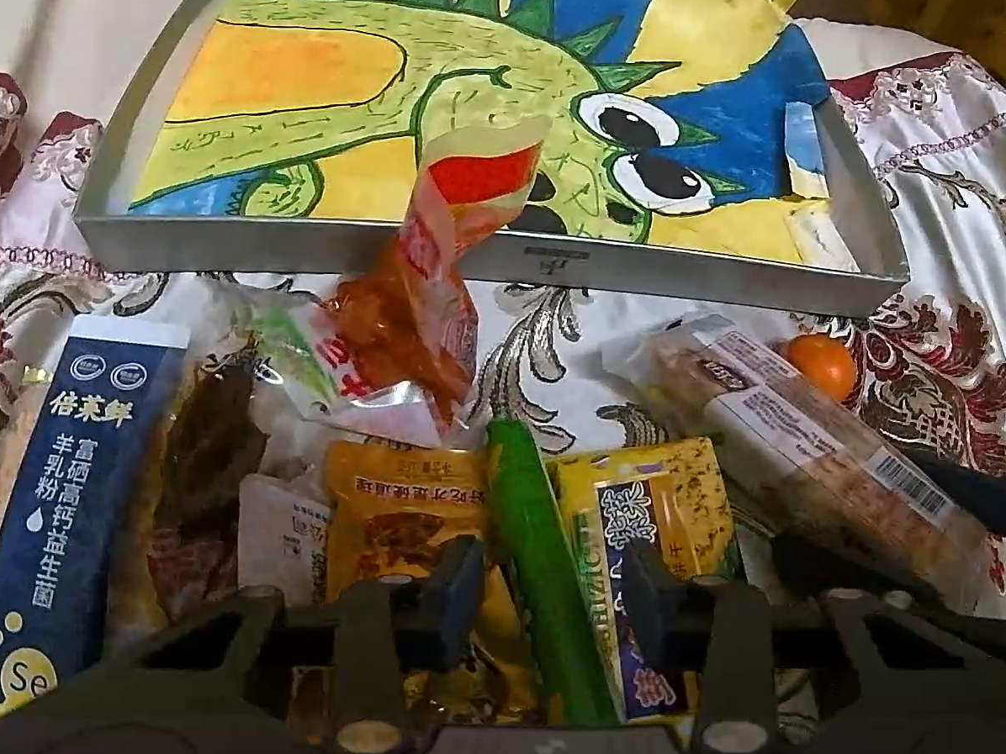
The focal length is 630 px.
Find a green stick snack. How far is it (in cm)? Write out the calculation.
Pixel: (522, 503)
Edges: (512, 584), (574, 567)
Span in pixels = √((574 - 512)² + (584 - 567)²) = 64 px
Physical span ≈ 1.7 cm
Depth = focal length · physical span / span in pixels = 630 · 1.7 / 64 = 16.7 cm
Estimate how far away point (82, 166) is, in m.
0.192
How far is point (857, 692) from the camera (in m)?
0.064
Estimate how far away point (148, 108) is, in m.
0.216
